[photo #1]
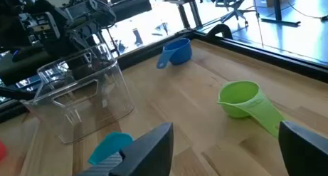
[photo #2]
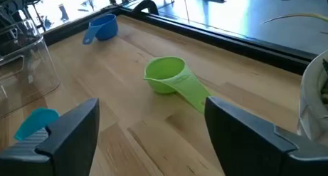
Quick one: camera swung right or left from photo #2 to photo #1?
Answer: left
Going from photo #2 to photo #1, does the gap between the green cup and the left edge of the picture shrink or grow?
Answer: grow
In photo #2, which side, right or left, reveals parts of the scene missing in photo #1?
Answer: right
